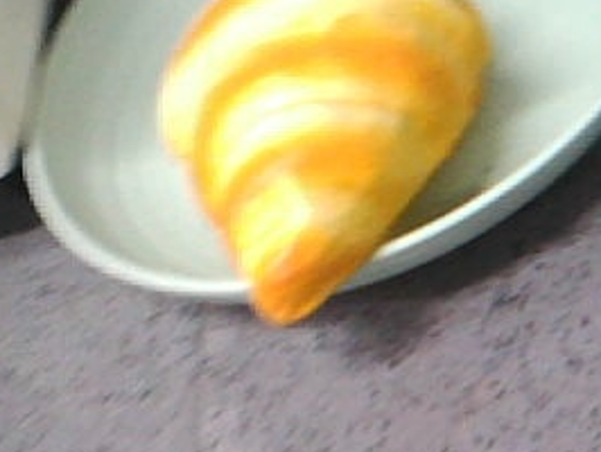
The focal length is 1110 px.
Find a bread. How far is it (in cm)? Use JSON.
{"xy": [326, 77], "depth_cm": 24.5}
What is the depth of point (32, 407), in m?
0.309
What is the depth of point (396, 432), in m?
0.259
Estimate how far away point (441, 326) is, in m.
0.271
